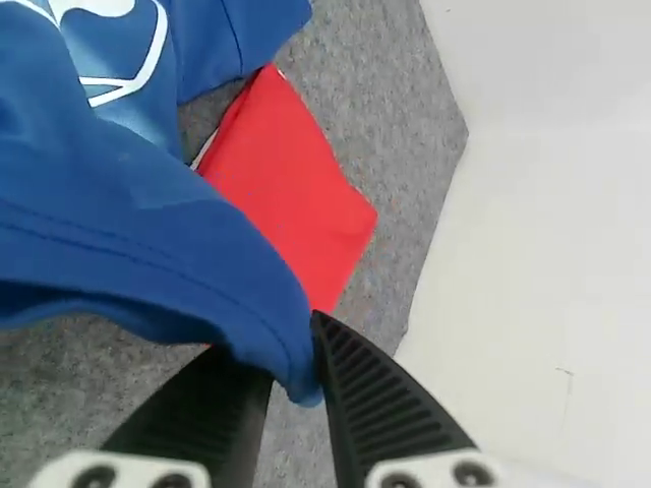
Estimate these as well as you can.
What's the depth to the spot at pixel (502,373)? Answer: Approximately 49.0 centimetres.
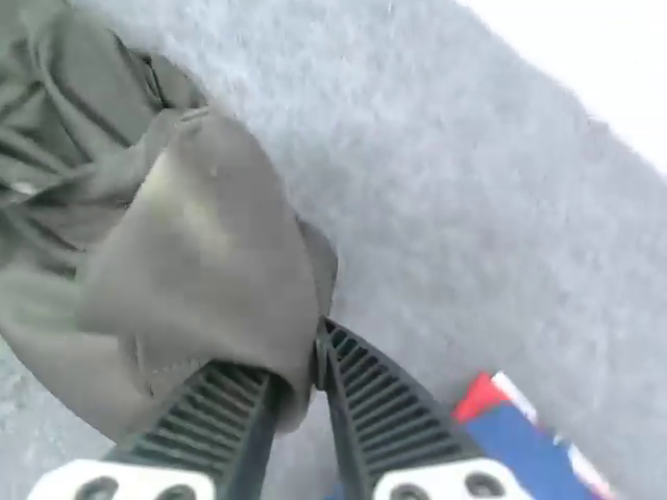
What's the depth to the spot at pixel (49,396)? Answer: Approximately 26.5 centimetres.
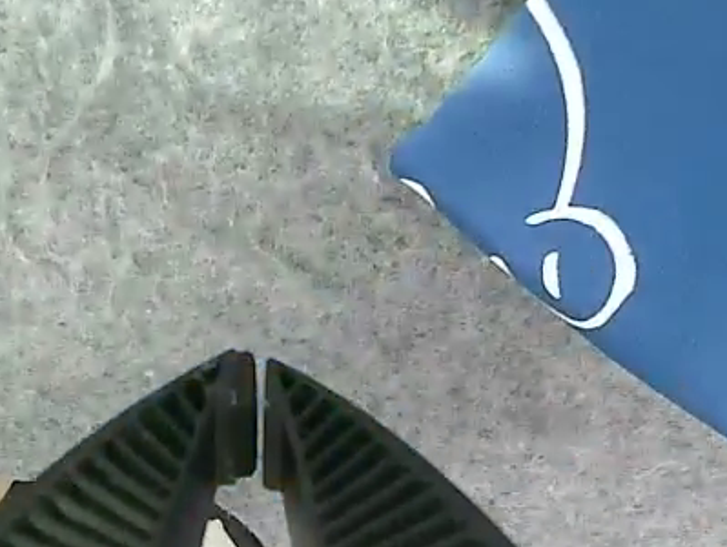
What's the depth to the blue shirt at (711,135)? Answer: Approximately 15.6 centimetres.
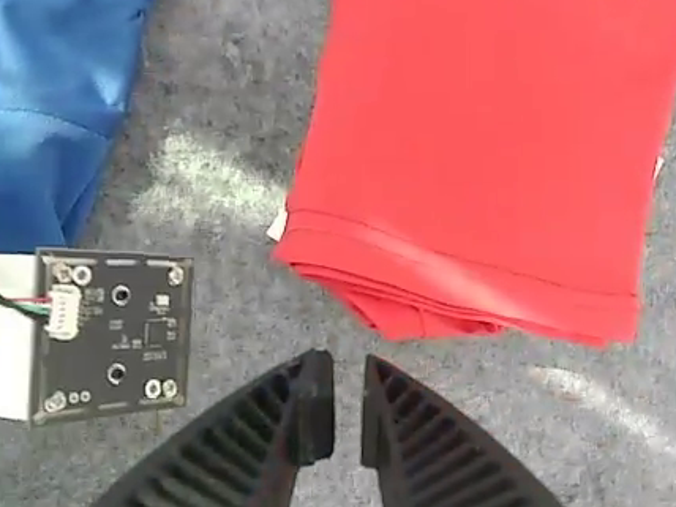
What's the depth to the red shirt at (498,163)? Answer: Approximately 26.1 centimetres.
